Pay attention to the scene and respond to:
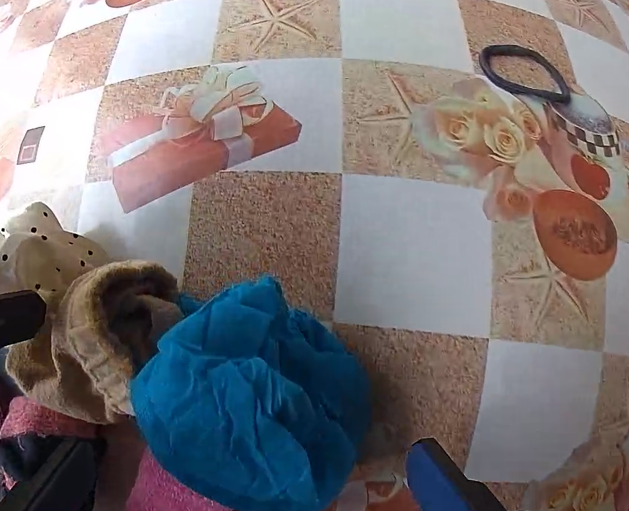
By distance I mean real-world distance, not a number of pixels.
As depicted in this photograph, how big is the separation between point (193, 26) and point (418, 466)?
23.2 cm

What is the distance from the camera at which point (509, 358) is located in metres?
0.140

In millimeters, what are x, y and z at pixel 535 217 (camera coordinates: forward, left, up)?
(149, -99, 21)

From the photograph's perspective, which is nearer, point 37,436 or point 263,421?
point 263,421

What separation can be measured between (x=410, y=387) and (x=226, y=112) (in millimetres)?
146

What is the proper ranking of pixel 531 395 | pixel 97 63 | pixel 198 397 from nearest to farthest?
pixel 198 397, pixel 531 395, pixel 97 63

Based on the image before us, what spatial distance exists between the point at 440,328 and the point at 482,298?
0.023 m

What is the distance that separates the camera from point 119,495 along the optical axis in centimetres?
14.2

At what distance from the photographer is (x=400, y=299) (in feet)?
0.485

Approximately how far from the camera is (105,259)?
15.5 cm

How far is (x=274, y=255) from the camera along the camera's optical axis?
15.5 cm

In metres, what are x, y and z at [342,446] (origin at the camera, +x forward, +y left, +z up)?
(0.101, -0.010, -0.055)

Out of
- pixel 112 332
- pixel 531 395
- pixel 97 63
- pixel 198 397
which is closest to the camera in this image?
pixel 198 397

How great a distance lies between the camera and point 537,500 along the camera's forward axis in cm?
12.7

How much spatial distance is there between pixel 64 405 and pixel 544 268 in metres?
0.206

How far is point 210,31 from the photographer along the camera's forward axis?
0.179 metres

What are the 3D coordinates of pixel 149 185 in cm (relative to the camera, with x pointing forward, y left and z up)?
(16.6, 7.6, 3.6)

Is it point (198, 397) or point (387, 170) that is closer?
point (198, 397)

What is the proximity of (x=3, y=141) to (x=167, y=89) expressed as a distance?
131 mm

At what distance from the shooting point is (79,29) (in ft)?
0.637

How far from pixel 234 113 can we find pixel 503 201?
0.126 m

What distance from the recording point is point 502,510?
66 millimetres
